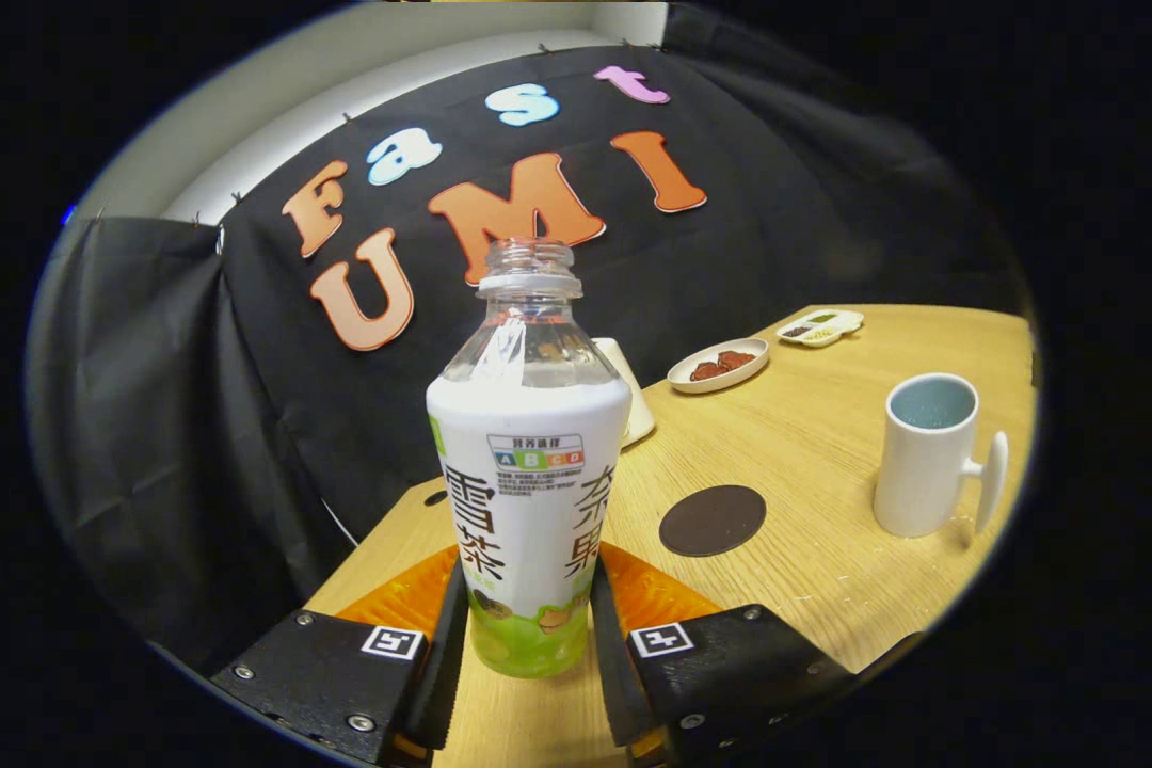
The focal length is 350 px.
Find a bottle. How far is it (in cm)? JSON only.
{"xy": [525, 479], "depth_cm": 8.2}
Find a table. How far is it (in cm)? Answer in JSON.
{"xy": [799, 447], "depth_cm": 27.1}
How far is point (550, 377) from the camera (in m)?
0.082
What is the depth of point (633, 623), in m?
0.079
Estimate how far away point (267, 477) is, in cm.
69.3
